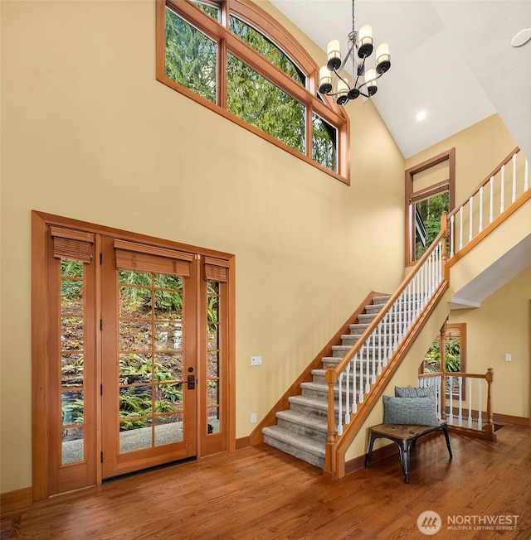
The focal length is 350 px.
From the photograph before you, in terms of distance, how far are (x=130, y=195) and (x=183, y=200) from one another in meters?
0.60

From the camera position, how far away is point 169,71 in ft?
13.2

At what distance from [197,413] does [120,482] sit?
94cm

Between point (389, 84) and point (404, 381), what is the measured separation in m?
5.52

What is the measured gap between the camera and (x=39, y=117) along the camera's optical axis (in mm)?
3016

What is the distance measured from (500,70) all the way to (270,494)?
3610mm

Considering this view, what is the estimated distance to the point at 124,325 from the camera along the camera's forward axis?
345 cm

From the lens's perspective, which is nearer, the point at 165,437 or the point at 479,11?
the point at 479,11

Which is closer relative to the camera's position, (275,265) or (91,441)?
(91,441)

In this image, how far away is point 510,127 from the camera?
259 centimetres

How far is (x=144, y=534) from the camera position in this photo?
8.05 ft

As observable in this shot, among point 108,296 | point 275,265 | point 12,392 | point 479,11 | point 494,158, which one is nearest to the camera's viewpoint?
point 479,11

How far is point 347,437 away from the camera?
3.49 meters

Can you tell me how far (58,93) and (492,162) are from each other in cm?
668

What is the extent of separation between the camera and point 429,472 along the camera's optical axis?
3492 millimetres

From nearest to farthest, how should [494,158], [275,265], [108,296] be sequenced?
[108,296], [275,265], [494,158]

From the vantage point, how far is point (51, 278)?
3.01 m

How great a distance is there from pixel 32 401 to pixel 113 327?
0.85 meters

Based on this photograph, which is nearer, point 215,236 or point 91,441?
point 91,441

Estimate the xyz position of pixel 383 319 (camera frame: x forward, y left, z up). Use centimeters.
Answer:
(413, -142, -59)

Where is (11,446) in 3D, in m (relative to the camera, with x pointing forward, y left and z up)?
(2.70, 1.99, -1.39)

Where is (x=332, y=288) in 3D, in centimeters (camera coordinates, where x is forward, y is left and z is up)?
(562, -109, -30)

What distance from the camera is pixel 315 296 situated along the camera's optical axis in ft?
17.5
